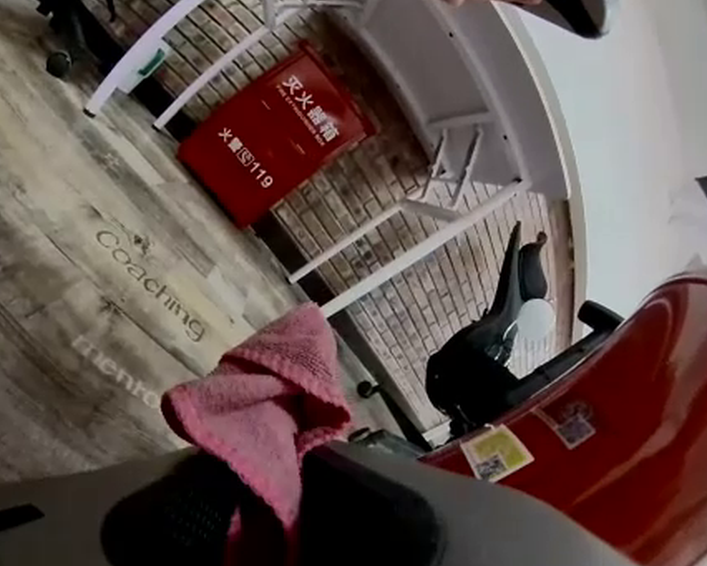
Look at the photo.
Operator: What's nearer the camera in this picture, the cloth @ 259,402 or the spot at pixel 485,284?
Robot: Looks like the cloth @ 259,402.
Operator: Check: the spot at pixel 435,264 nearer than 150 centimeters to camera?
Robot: Yep
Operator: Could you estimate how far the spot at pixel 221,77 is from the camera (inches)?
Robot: I'd say 27 inches.
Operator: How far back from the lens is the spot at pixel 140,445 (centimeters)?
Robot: 13 centimeters, roughly.
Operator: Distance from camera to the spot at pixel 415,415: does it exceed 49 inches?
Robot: Yep
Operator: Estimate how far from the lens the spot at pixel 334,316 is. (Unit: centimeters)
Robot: 116 centimeters from the camera.
